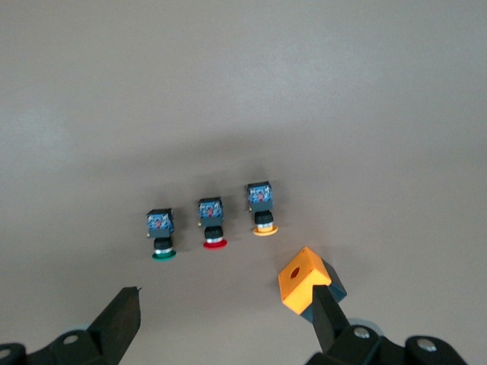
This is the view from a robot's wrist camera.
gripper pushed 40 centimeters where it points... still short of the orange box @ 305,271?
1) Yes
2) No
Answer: 2
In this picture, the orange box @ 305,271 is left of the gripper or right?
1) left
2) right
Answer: 2
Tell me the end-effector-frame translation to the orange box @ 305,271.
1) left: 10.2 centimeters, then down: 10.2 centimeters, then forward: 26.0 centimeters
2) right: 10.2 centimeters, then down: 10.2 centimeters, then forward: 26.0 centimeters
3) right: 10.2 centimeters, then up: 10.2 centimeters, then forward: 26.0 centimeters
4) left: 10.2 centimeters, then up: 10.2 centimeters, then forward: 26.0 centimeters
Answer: 2
